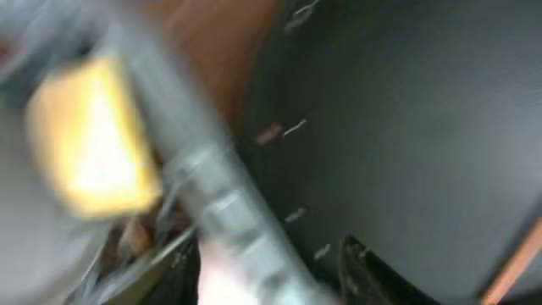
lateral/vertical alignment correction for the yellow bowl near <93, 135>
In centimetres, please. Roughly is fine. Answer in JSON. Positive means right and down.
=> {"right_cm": -11, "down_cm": -1}
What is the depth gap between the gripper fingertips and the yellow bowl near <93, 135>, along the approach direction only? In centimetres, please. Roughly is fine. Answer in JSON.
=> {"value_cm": 8}
